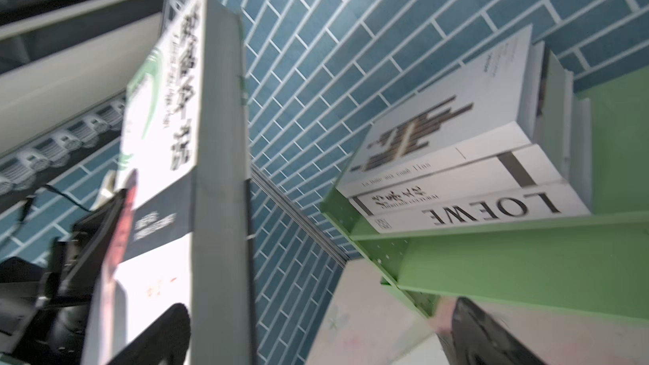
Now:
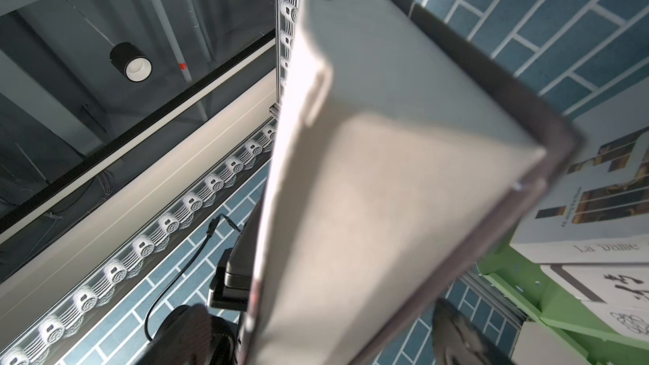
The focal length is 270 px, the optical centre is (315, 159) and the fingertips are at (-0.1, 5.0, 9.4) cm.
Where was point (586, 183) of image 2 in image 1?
[371, 153]
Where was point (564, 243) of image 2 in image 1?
[358, 182]
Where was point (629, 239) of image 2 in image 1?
[379, 176]
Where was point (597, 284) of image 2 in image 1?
[370, 204]
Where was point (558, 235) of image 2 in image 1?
[357, 179]
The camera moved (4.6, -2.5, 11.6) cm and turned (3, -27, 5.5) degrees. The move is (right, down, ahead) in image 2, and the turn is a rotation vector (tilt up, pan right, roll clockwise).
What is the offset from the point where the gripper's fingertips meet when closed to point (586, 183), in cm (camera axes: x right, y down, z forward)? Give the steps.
Same point in image 1: (371, 153)
Lens distortion: small
With the camera's turn undone = (371, 153) rotated by (-3, 27, -5.5) degrees = (531, 154)
Parallax in x = 531 - 586 = -55 px
Pixels from centre = 531 - 315 = 216 px
Depth = (focal length * move right - pixels from centre * move ahead) / parallax = (270 * 4.6 - 216 * 11.6) / (-55) = (1242 - 2505.6) / (-55) = -1263.6 / (-55) = 23.0 cm
Right of the camera ~ 23.1 cm
Down from the camera ~ 1.8 cm
From the fingertips = (right, down, depth) - fingertips = (23.1, 1.8, 23.0) - (-0.1, 5.0, 9.4) = (23.2, -3.2, 13.6) cm
Would closing now pinch that exact spot? no
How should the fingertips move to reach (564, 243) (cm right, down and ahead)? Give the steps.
Same point in image 1: (358, 182)
Lens distortion: small
With the camera's turn undone = (358, 182) rotated by (-3, 27, -5.5) degrees = (516, 191)
Parallax in y = 191 - 243 = -52 px
Pixels from centre = 191 - 159 = 32 px
Depth = (focal length * move down - pixels from centre * move ahead) / parallax = (270 * (-2.5) - 32 * 11.6) / (-52) = (-675 - 371.2) / (-52) = -1046.2 / (-52) = 20.1 cm
Right of the camera ~ 18.6 cm
Down from the camera ~ 5.8 cm
From the fingertips = (right, down, depth) - fingertips = (18.6, 5.8, 20.1) - (-0.1, 5.0, 9.4) = (18.7, 0.8, 10.7) cm
Would closing now pinch that exact spot? no
